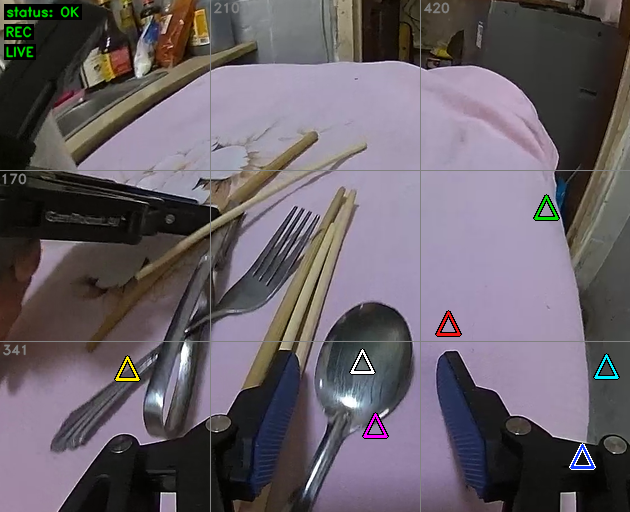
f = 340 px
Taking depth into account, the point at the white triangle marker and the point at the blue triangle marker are 0.077 meters apart.
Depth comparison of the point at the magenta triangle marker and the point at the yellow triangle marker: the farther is the point at the yellow triangle marker.
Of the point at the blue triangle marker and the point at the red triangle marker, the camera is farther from the point at the red triangle marker.
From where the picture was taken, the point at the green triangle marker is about 0.182 meters away.
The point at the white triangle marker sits 0.112 meters from the camera.
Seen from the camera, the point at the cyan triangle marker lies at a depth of 0.664 meters.
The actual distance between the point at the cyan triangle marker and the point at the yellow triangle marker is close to 1.063 meters.
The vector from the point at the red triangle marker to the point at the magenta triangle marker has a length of 0.054 meters.
